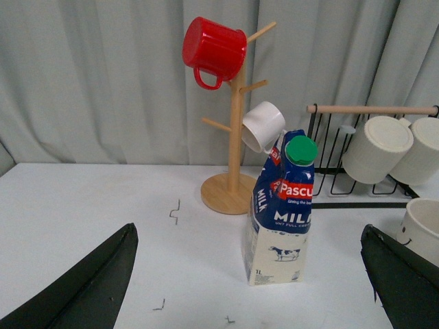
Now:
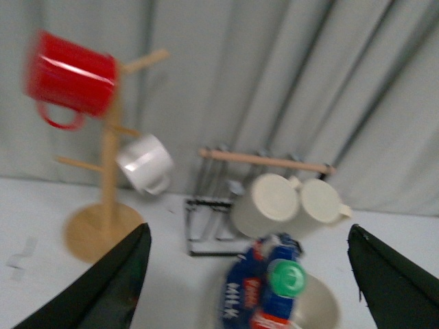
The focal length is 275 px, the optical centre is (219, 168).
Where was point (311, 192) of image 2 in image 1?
[425, 127]
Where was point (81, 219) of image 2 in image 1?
[212, 185]
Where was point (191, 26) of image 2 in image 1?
[290, 0]
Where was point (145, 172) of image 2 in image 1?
[265, 129]
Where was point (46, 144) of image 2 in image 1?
[180, 128]
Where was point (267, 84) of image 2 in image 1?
[360, 38]
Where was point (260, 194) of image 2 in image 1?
[373, 132]
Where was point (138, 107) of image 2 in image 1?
[250, 82]
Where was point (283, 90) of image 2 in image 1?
[377, 43]
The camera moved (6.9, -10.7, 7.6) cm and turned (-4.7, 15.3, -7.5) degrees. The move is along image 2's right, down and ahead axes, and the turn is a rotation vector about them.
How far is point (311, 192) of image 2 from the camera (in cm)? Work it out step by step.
In image 1: (425, 127)
Lens distortion: small
With the camera's turn undone = (425, 127) rotated by (4.7, -15.3, 7.5) degrees = (333, 131)
Parallax in y = 131 - 192 = -61 px
Pixels from centre = 131 - 168 = -37 px
Depth = (focal length * move down - pixels from centre * move ahead) / parallax = (275 * (-10.7) - (-37) * 7.6) / (-61) = (-2942.5 - (-281.2)) / (-61) = -2661.3 / (-61) = 43.6 cm
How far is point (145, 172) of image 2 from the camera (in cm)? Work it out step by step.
In image 1: (265, 129)
Lens distortion: small
With the camera's turn undone = (265, 129) rotated by (4.7, -15.3, 7.5) degrees = (198, 108)
Parallax in y = 108 - 172 = -64 px
Pixels from centre = 108 - 168 = -60 px
Depth = (focal length * move down - pixels from centre * move ahead) / parallax = (275 * (-10.7) - (-60) * 7.6) / (-64) = (-2942.5 - (-456)) / (-64) = -2486.5 / (-64) = 38.9 cm
